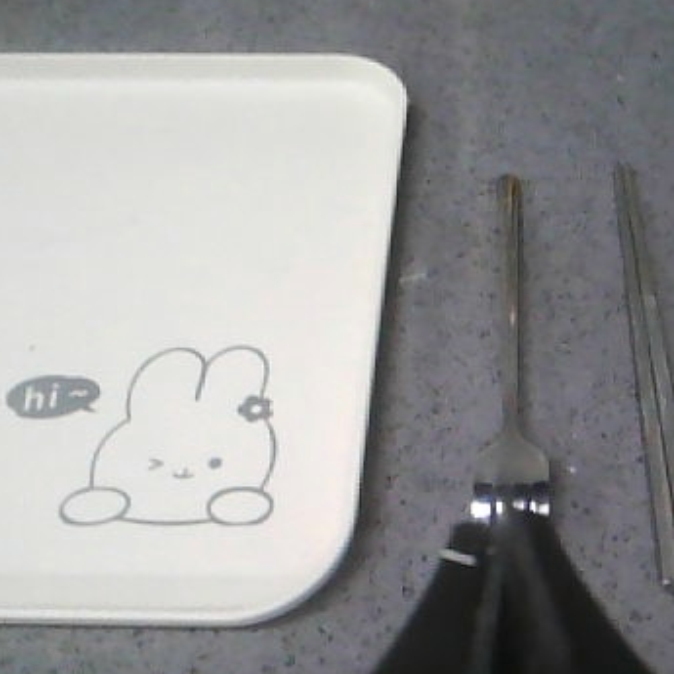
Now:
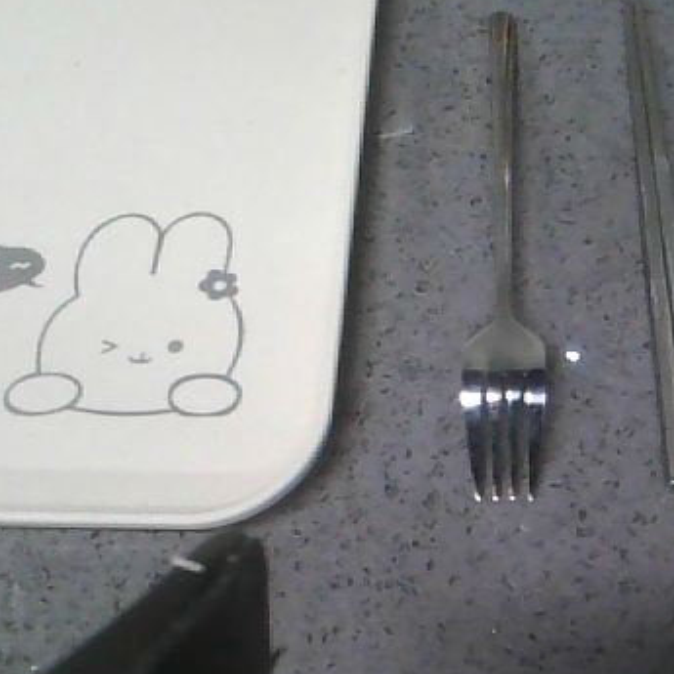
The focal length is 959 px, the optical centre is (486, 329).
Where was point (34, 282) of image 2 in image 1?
[90, 407]
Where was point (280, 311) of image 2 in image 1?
[309, 431]
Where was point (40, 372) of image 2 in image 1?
[92, 486]
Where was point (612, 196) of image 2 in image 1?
[606, 329]
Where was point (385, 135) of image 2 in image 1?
[405, 279]
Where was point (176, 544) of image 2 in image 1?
[211, 641]
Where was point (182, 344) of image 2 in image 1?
[221, 461]
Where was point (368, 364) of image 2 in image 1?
[387, 477]
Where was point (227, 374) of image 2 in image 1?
[261, 487]
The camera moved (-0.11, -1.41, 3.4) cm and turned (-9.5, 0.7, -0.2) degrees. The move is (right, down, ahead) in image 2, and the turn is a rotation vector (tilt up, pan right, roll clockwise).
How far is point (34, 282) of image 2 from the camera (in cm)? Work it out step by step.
In image 1: (90, 407)
Lens distortion: small
With the camera's turn undone = (90, 407) rotated by (9.5, -0.7, 0.2) degrees = (76, 246)
Parallax in x = 76 − 34 = 42 px
Pixels from centre = 76 − 486 = -410 px
Depth = (focal length × move right − pixels from centre × move ahead) ÷ parallax = (959 × (-0.11) − (-410) × 3.4) ÷ 42 = (-105.49 − (-1394)) ÷ 42 = 1288.51 ÷ 42 = 30.7 cm
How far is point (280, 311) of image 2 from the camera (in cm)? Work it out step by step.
In image 1: (309, 431)
Lens distortion: small
With the camera's turn undone = (309, 431) rotated by (9.5, -0.7, 0.2) degrees = (297, 271)
Parallax in y = 271 − 311 = -40 px
Pixels from centre = 271 − 329 = -58 px
Depth = (focal length × move down − pixels from centre × move ahead) ÷ parallax = (959 × (-1.41) − (-58) × 3.4) ÷ (-40) = (-1352.19 − (-197.2)) ÷ (-40) = -1154.99 ÷ (-40) = 28.9 cm
